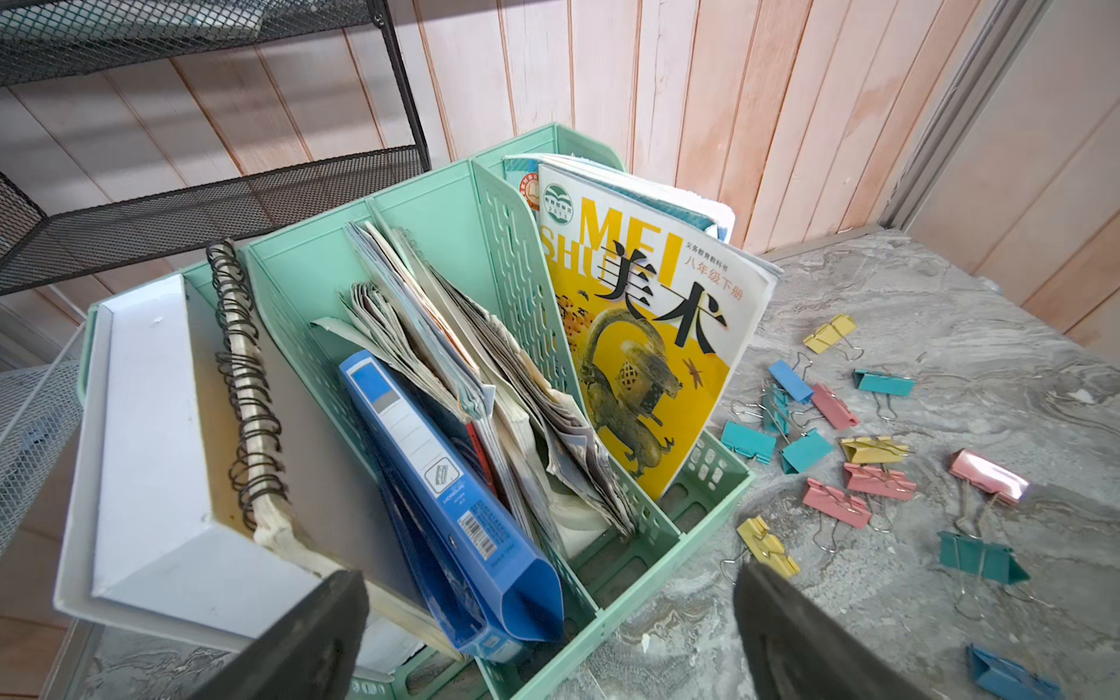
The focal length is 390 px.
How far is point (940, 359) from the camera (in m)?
0.47
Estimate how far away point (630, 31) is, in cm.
40.1
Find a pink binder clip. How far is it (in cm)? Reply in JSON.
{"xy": [869, 479], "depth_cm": 37.7}
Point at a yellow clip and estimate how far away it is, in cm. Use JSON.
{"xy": [826, 336], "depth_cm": 47.5}
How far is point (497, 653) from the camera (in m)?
0.24
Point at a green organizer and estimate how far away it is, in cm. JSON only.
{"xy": [468, 222], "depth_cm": 32.1}
